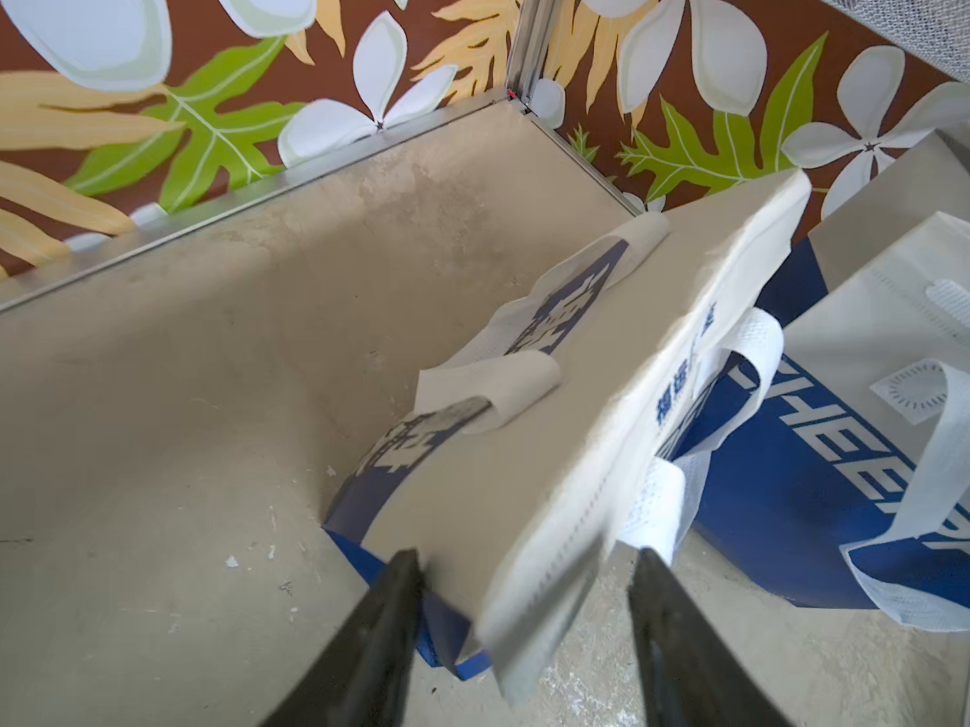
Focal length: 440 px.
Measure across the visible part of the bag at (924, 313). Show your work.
Actual size ≈ 23.5 cm
Edges: (924, 141), (924, 628)
Apparent size = 628 − 141 = 487 px
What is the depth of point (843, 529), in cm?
24.9
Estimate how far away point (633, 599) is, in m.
0.086
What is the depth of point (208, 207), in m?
0.394
